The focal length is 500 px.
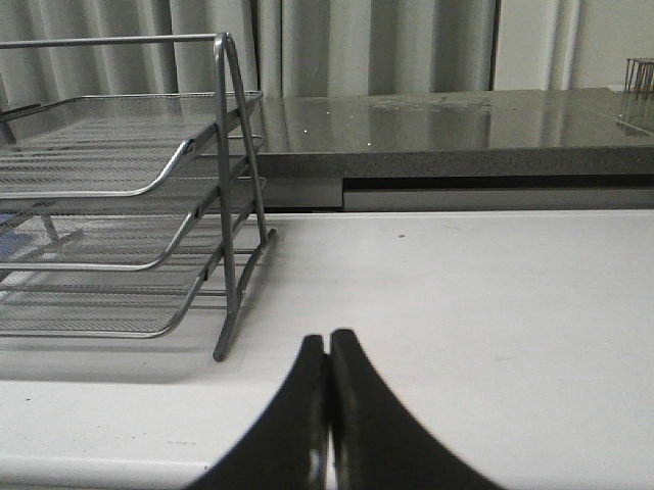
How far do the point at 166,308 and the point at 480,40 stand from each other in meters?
0.969

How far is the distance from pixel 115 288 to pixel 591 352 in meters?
0.474

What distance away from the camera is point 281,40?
122.2 centimetres

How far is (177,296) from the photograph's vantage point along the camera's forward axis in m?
0.532

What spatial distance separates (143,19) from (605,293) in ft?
3.849

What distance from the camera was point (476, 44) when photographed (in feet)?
3.805

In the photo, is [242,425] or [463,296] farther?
[463,296]

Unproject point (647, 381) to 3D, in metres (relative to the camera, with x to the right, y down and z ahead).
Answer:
(0.254, 0.116, 0.399)

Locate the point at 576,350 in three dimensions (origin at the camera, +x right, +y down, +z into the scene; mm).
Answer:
(218, 101, 437)

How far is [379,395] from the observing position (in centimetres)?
8.4

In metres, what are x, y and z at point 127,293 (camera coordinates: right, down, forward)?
(-0.213, 0.065, 0.547)

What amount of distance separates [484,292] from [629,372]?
6.02 inches

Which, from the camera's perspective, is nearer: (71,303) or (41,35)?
(71,303)

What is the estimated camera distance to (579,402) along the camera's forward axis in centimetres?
38.0

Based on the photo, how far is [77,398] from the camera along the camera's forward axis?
0.407 m

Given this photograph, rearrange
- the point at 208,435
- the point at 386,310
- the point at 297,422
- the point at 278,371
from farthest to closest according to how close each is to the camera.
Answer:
the point at 386,310, the point at 278,371, the point at 208,435, the point at 297,422

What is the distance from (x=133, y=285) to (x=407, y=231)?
351 millimetres

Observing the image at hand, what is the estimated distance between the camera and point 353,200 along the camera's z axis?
752mm

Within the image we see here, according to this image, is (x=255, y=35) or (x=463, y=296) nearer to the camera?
(x=463, y=296)

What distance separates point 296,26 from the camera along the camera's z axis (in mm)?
1202

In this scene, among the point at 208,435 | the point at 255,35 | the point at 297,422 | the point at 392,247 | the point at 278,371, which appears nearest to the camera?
the point at 297,422

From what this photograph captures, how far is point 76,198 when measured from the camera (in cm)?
38.1

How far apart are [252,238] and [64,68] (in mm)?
966
